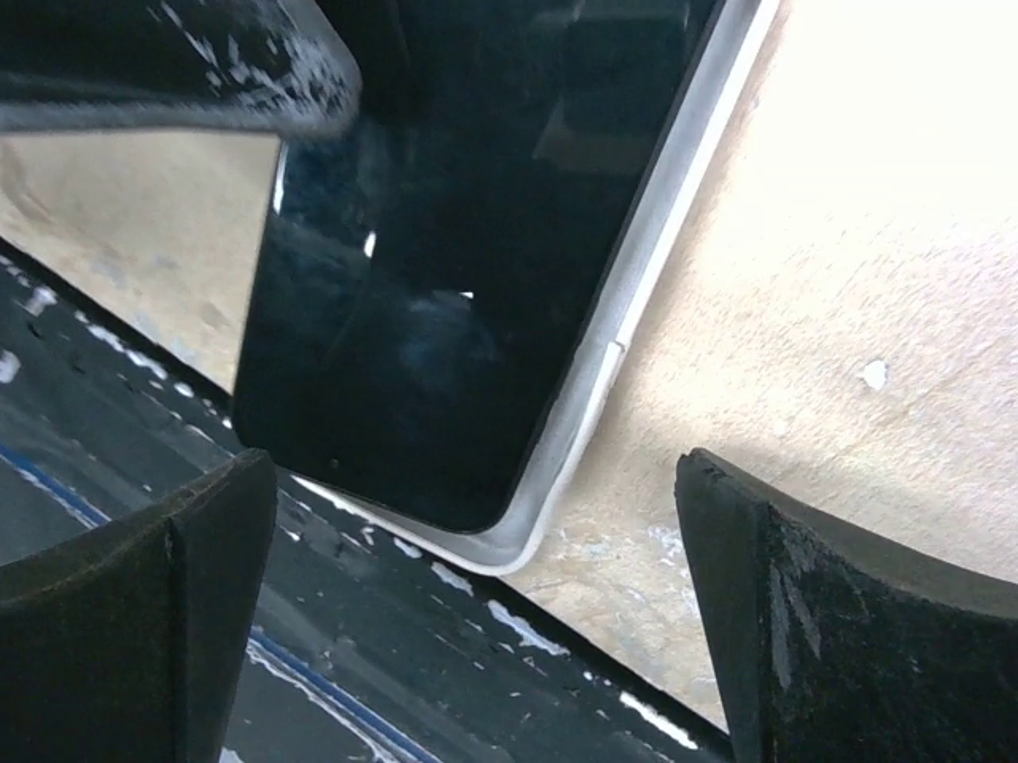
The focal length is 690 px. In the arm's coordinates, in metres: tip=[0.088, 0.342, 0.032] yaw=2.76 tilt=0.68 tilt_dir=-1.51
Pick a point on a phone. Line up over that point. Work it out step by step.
Phone: pixel (473, 223)
Going straight down, the gripper lands at: (484, 454)
Error right in the image: about -0.003 m
Error up in the image: about 0.051 m
Image right, in the arm's axes = (cos(yaw), sin(yaw)) = (cos(2.76), sin(2.76)) = (-0.928, 0.372)
Image up, in the arm's axes = (-sin(yaw), cos(yaw)) = (-0.372, -0.928)
Move = error right * image right + error up * image up = -0.003 * (-0.928, 0.372) + 0.051 * (-0.372, -0.928) = (-0.016, -0.048) m
Goal = tip + move = (0.088, 0.342) + (-0.016, -0.048) = (0.072, 0.294) m
Distance to move = sqrt((-0.016)^2 + (-0.048)^2) = 0.051 m
Lined up already (within 0.02 m)? 0.051 >= 0.02, so no
